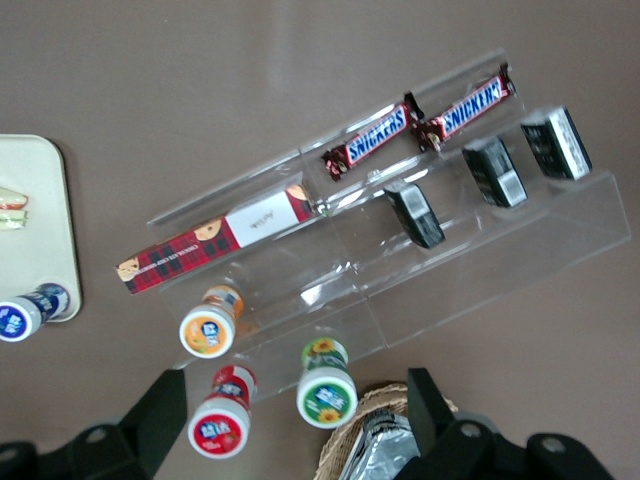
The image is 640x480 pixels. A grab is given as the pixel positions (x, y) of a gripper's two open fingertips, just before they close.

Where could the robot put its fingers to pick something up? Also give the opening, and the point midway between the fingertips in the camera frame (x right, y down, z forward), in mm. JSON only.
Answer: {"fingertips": [[207, 210], [233, 261]], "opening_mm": 69, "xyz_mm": [-126, -5, 469]}

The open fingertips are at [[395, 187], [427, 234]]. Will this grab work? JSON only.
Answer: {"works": false, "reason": "too_narrow"}

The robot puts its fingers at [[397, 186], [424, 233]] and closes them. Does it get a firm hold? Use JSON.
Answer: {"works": false, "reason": "too_narrow"}

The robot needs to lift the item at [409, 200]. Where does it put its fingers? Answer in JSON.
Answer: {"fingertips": [[391, 224], [433, 200]]}

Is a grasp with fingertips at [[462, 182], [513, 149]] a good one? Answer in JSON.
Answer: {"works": true}

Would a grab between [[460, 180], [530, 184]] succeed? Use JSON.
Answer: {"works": true}

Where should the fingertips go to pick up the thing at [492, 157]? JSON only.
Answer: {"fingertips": [[464, 179], [516, 157]]}

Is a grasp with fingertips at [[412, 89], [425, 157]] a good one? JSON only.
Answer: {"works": false, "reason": "blocked"}

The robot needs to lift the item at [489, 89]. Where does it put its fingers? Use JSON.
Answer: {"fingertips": [[378, 106], [401, 142]]}

